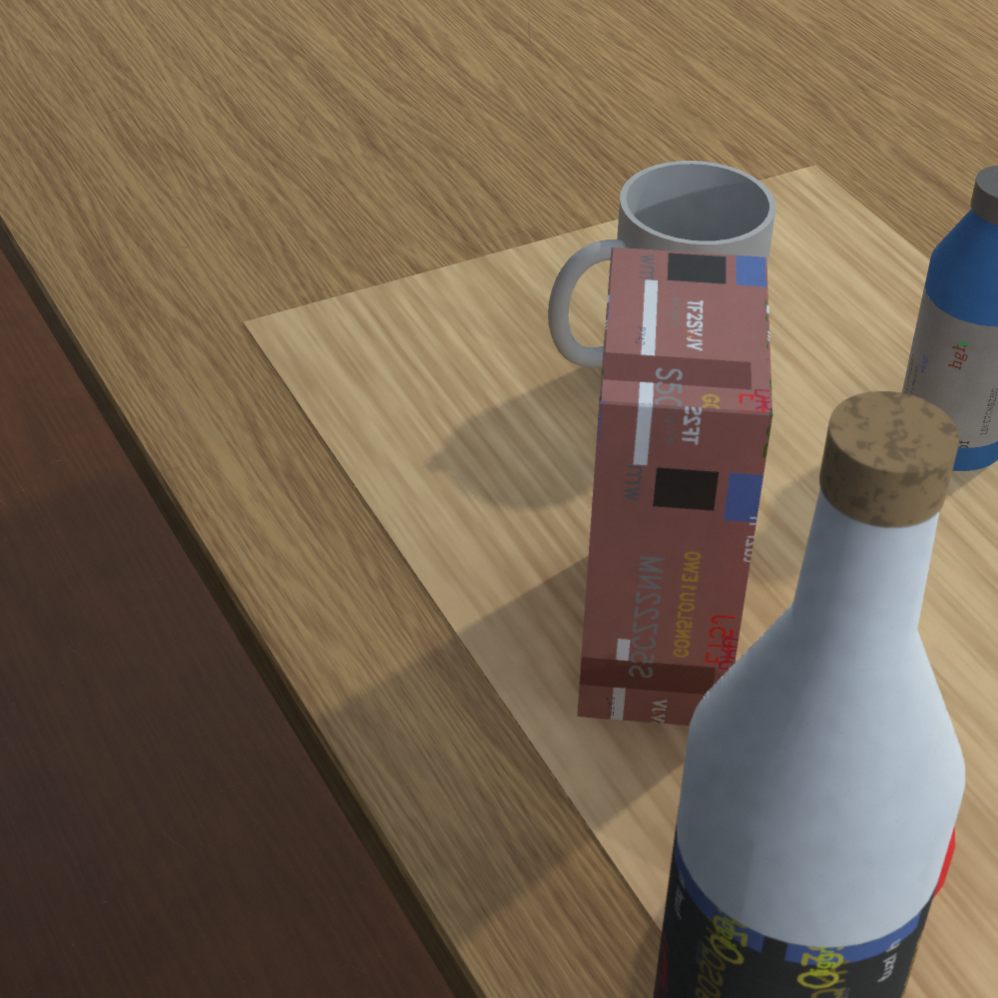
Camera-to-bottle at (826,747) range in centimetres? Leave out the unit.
45.6

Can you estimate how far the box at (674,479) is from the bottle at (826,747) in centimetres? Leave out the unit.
21.5

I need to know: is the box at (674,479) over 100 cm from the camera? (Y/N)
N

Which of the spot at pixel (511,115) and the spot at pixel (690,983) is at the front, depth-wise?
spot at pixel (690,983)

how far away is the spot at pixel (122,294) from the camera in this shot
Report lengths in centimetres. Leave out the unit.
97.3

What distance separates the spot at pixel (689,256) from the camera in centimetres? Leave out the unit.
70.7

